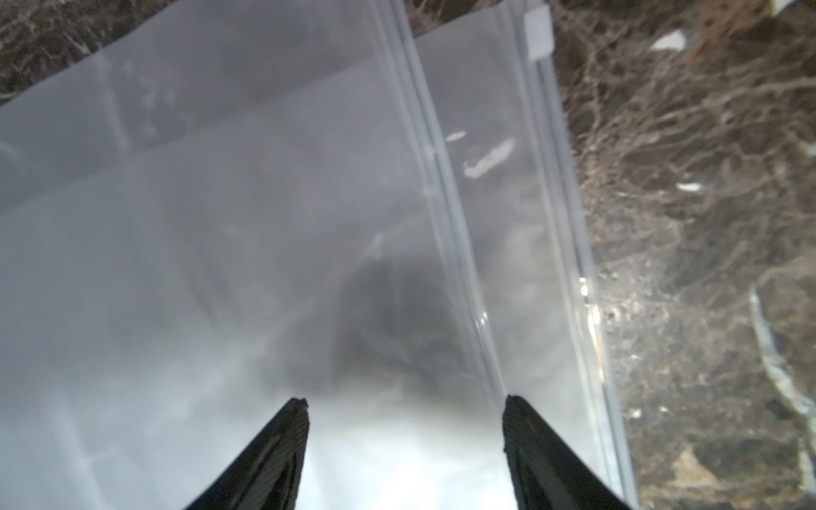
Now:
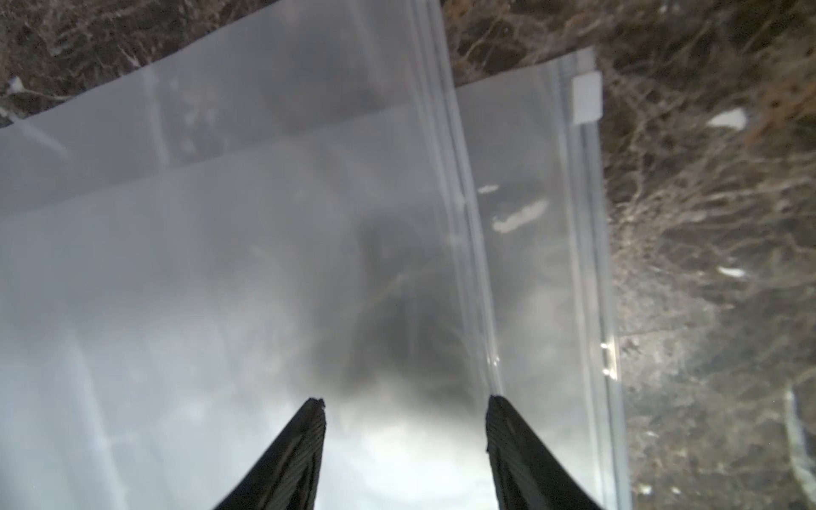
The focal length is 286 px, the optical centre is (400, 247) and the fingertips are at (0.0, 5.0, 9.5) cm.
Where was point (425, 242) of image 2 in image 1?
[399, 198]
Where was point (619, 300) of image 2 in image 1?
[590, 229]
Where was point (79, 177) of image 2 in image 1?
[33, 178]
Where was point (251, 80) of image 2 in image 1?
[208, 55]
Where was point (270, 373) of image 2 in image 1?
[254, 357]
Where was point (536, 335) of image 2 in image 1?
[517, 276]
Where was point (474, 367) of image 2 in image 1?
[460, 317]
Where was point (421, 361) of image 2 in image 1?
[408, 320]
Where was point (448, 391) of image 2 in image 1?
[437, 346]
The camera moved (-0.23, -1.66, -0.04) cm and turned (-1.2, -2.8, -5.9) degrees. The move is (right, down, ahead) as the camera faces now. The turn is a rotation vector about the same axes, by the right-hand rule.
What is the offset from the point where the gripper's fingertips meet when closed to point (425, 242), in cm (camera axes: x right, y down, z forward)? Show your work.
Match in image 1: (399, 198)
Lens distortion: small
Without the rotation = (399, 198) rotated by (1.2, 2.8, 5.9) degrees = (418, 193)
Shift in y = 193 - 242 = -49 px
Pixels from centre = 193 - 247 = -54 px
Depth = (focal length × move down - pixels from centre × move ahead) / shift = (286 × (-1.66) - (-54) × (-0.04)) / (-49) = (-474.76 - 2.16) / (-49) = -476.92 / (-49) = 9.7 cm
Right of the camera = (x - centre x) × depth / focal length = (425 - 400) × 9.7 / 286 = 0.8 cm
Down from the camera = (y - centre y) × depth / focal length = (242 - 247) × 9.7 / 286 = -0.2 cm
From the fingertips = (right, down, depth) - fingertips = (0.8, -0.2, 9.7) - (0.0, 5.0, 9.5) = (0.8, -5.2, 0.2) cm
Is that point where the fingertips would close? no
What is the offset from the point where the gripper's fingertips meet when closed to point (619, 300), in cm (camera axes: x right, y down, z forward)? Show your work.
Match in image 1: (590, 229)
Lens distortion: small, but non-square pixels can throw off triangulation
Depth by eye ≈ 9.1 cm
Right of the camera = (x - centre x) × depth / focal length = (619 - 400) × 9.1 / 286 = 7.0 cm
Down from the camera = (y - centre y) × depth / focal length = (300 - 247) × 9.1 / 286 = 1.7 cm
From the fingertips = (right, down, depth) - fingertips = (7.0, 1.7, 9.1) - (0.0, 5.0, 9.5) = (7.0, -3.3, -0.4) cm
Is that point where the fingertips would close? no
